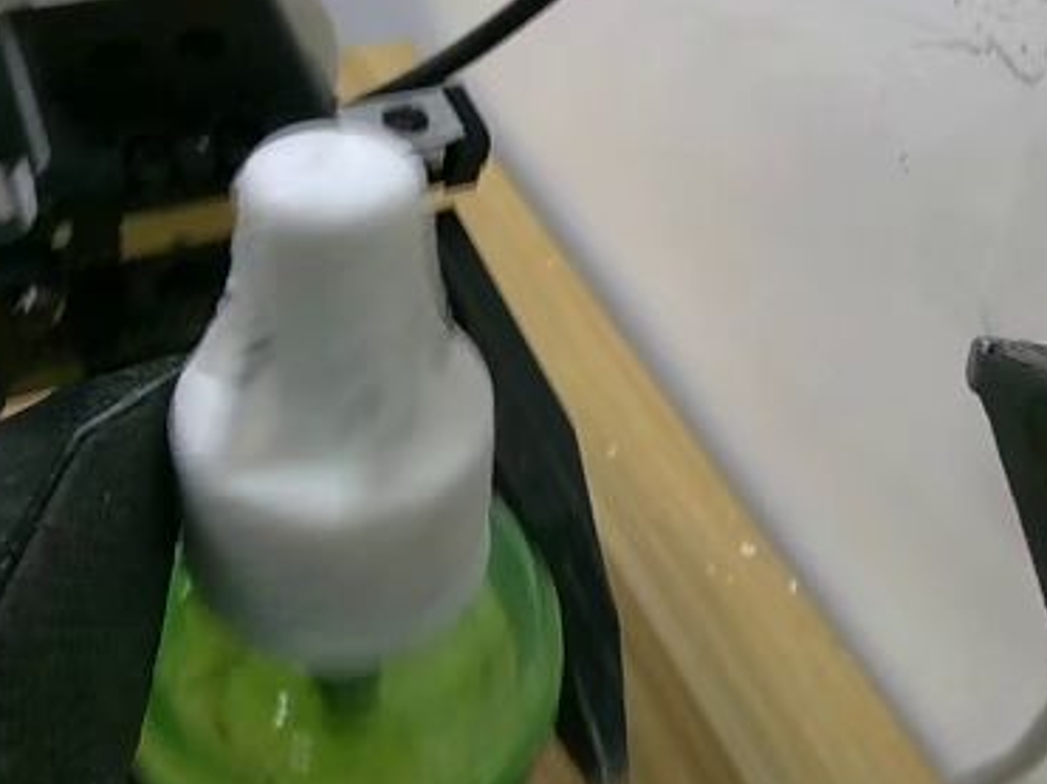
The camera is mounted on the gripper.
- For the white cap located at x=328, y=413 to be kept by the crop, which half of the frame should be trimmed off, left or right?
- right
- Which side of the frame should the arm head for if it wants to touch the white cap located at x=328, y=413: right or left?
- left
